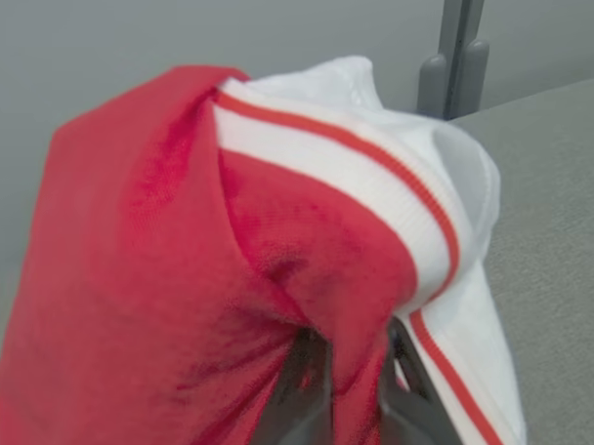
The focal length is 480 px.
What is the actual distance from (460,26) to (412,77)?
0.295 ft

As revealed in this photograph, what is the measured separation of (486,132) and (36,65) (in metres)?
0.431

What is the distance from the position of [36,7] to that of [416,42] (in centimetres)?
42.1

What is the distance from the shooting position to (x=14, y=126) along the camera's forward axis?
1.785ft

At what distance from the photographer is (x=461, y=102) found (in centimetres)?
73.1

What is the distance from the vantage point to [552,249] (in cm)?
32.7

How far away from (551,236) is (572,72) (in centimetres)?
57.2

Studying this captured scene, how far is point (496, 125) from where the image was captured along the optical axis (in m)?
0.428

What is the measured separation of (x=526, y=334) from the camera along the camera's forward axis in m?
0.290

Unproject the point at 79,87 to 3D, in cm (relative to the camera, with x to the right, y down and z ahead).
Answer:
(-22.0, -13.7, 53.6)

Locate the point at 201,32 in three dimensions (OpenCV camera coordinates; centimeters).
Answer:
(-9.7, -19.6, 53.6)

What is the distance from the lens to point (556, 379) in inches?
10.59

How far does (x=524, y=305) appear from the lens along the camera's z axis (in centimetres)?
30.2

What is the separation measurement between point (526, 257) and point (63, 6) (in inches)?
17.96

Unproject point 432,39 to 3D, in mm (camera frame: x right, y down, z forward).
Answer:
(179, -241, 639)

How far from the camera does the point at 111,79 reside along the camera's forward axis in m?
0.542

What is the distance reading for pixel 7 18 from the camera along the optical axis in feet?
1.535
